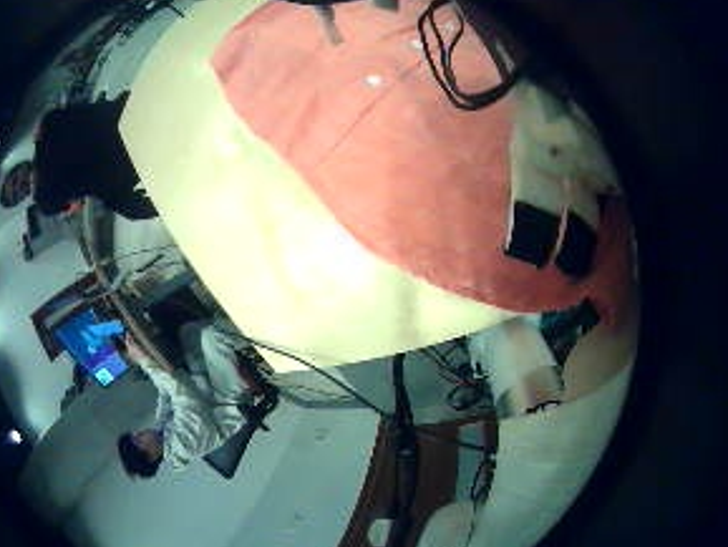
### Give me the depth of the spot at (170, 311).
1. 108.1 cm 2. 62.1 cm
1.

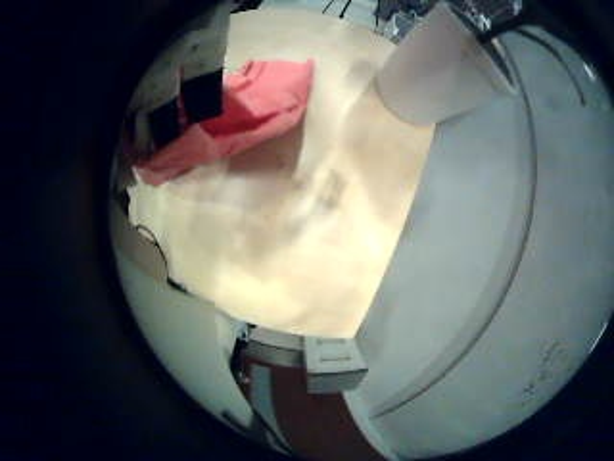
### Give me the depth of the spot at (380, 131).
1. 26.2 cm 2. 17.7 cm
1.

